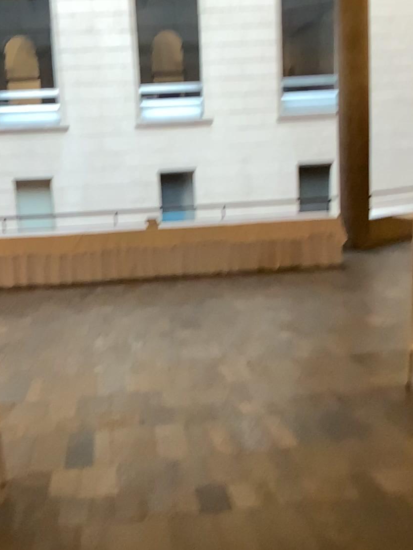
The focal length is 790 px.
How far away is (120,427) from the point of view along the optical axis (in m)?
4.89

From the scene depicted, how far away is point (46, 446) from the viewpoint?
461cm

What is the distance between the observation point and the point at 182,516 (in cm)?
359

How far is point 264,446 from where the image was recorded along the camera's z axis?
4486 mm

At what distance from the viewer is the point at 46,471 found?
4.21m

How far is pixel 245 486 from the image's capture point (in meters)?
3.91

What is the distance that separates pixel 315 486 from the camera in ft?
12.7
